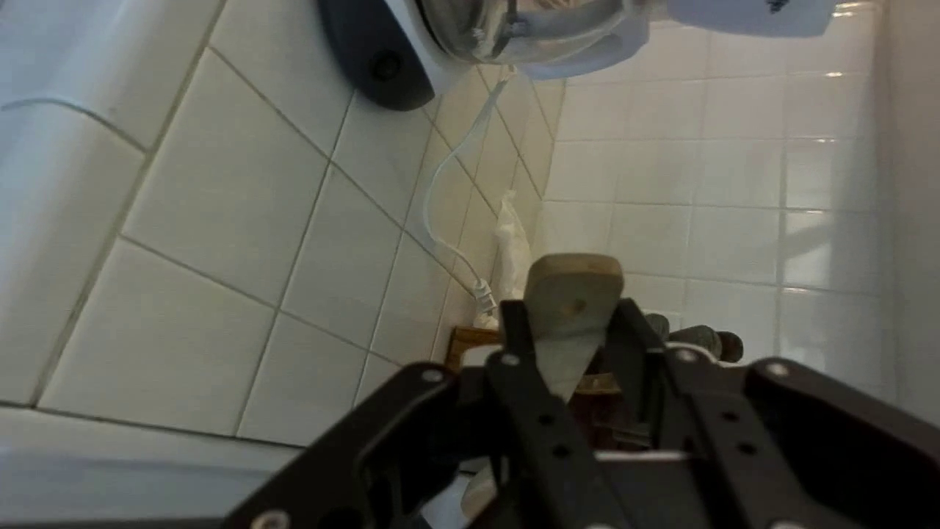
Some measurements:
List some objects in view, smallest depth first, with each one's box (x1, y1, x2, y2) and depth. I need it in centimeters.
- white kitchen appliance: [315, 0, 838, 110], 38.5 cm
- white power cord: [422, 66, 515, 315], 59.7 cm
- white plastic bag: [494, 190, 532, 301], 65.2 cm

